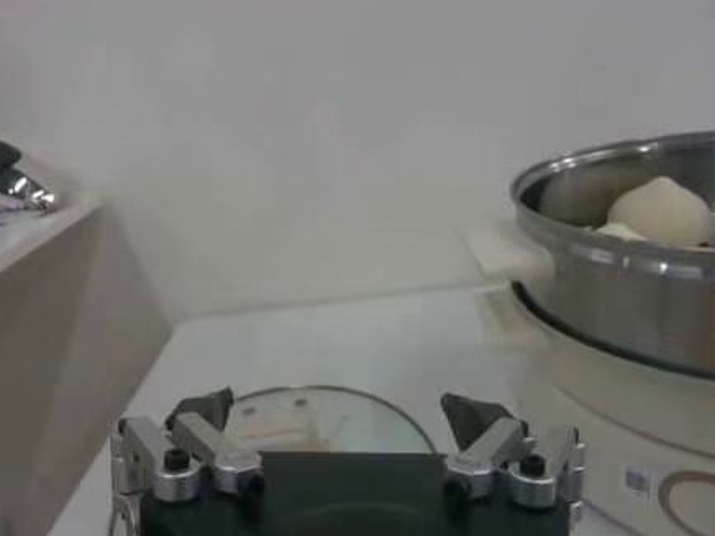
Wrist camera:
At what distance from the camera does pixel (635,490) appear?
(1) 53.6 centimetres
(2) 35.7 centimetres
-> (2)
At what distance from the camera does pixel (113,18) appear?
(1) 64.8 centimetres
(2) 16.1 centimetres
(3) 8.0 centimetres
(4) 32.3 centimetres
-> (1)
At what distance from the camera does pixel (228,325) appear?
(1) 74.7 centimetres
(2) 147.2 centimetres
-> (1)
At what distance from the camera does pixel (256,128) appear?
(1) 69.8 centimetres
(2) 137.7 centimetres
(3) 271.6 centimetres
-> (1)
